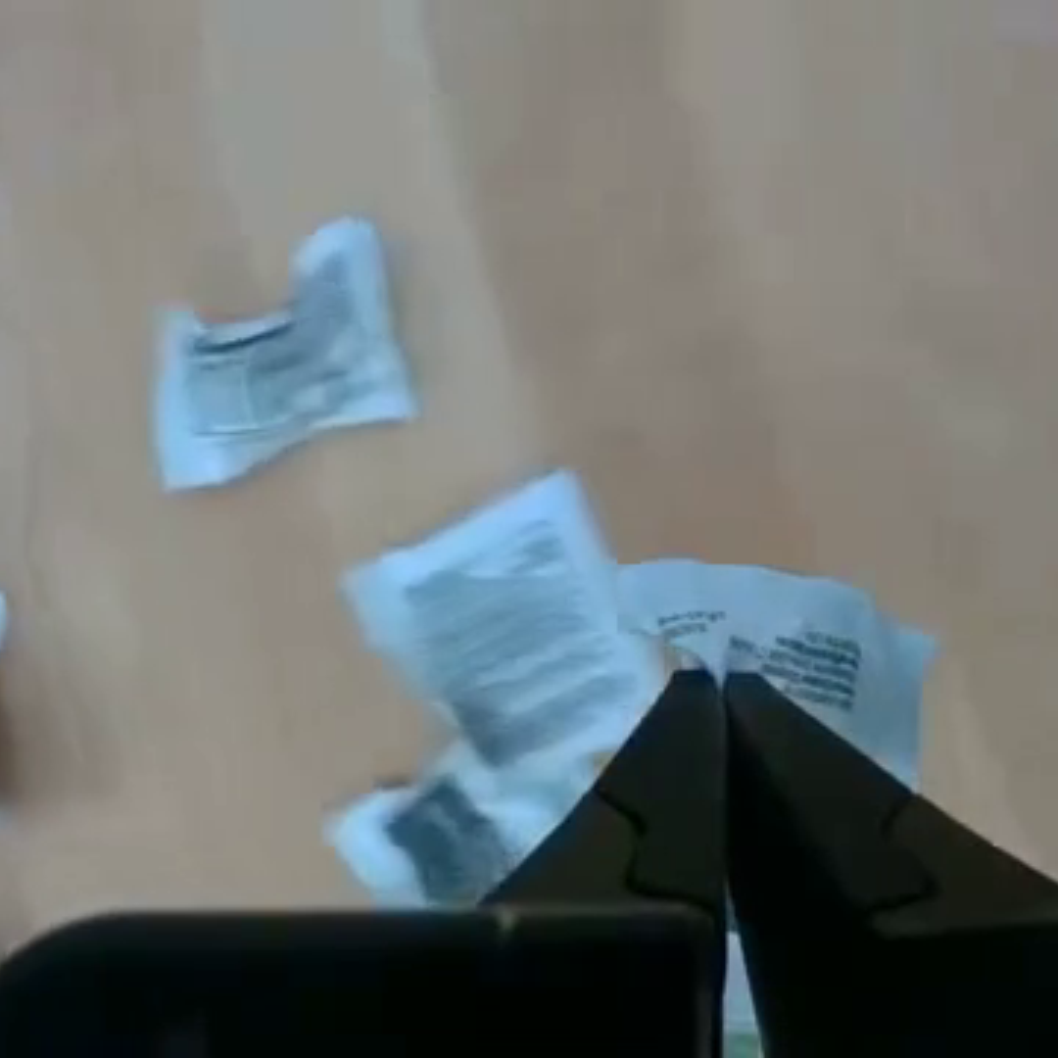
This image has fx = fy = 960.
<question>width of the small white packet at <483, 603>?</question>
<answer>46 mm.</answer>
<question>Estimate how far the small white packet at <483, 603> lies from the white sachet at <430, 839> in the physical scene.</question>
<answer>51 mm.</answer>
